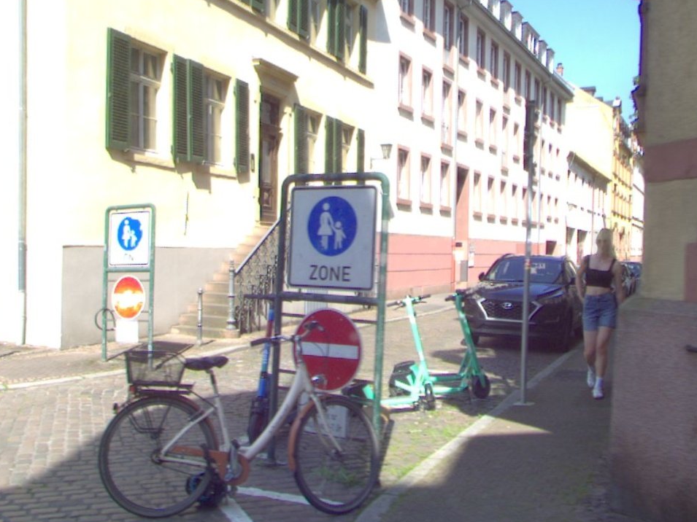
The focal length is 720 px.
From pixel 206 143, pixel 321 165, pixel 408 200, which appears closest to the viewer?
pixel 206 143

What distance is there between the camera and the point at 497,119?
108 feet

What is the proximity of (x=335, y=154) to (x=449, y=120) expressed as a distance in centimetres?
985

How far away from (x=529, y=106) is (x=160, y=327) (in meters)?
7.86

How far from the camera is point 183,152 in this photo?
518 inches

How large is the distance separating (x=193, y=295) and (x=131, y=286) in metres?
3.69

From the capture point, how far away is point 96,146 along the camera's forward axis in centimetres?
1125

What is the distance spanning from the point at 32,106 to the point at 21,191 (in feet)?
4.16

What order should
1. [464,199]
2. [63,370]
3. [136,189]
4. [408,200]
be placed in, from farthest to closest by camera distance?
[464,199]
[408,200]
[136,189]
[63,370]

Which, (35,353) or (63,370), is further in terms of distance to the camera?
(35,353)

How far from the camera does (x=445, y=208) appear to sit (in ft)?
88.9

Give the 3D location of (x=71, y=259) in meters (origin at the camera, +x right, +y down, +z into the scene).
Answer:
(-4.23, -0.01, 10.81)

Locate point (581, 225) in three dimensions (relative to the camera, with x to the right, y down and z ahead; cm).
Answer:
(1646, -241, 5129)

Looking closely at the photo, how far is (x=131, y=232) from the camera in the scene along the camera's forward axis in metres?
10.0

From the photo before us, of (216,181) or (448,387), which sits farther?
(216,181)

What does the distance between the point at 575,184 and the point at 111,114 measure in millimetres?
42668

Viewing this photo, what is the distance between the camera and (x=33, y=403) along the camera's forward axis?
7629 millimetres

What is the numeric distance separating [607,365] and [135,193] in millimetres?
7984

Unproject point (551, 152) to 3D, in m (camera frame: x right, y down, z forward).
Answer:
(12.00, -6.25, 42.96)

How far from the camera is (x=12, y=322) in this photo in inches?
439

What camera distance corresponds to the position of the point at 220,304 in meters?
13.5

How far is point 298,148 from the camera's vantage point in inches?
682

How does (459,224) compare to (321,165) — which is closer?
(321,165)
